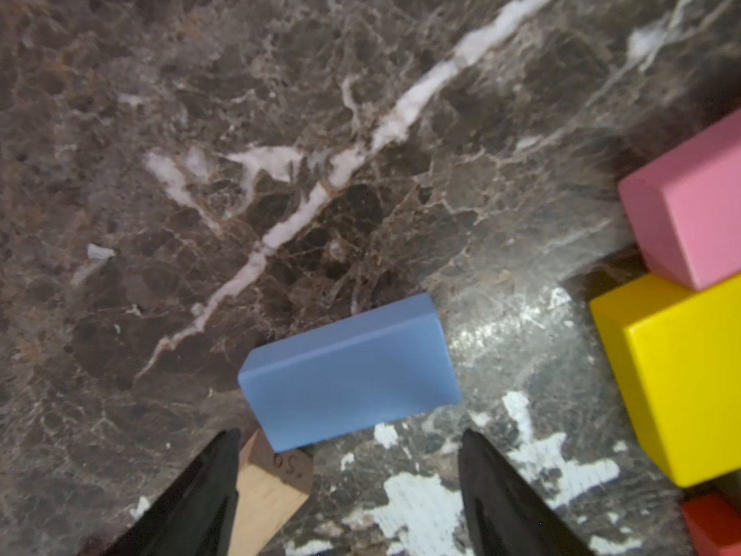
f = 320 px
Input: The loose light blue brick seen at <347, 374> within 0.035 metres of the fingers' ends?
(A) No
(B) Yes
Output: B
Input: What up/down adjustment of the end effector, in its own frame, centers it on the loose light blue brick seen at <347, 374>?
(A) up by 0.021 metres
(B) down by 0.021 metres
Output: A
